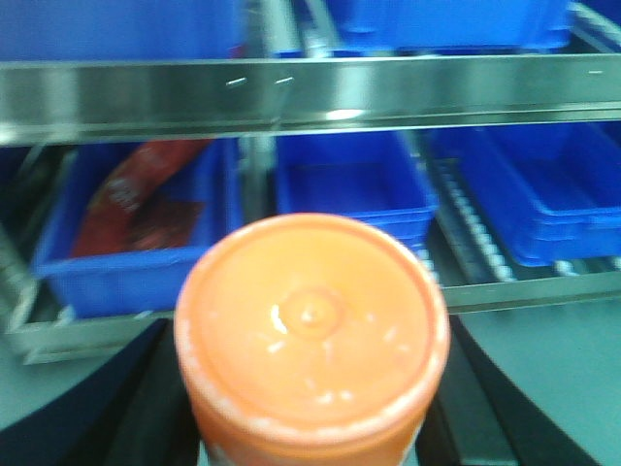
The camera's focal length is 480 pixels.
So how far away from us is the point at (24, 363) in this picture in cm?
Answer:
approximately 119.2 centimeters
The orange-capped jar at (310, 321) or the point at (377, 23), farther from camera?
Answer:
the point at (377, 23)
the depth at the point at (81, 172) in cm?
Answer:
approximately 108.0 centimeters
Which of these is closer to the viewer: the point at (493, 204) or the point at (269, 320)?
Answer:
the point at (269, 320)
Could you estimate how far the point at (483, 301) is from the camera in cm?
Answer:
approximately 118.9 centimeters
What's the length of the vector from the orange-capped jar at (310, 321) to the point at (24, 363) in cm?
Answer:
approximately 133.9 centimeters
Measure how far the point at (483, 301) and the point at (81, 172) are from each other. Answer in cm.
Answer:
approximately 99.5 centimeters
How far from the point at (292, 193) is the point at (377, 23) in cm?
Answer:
approximately 68.9 centimeters
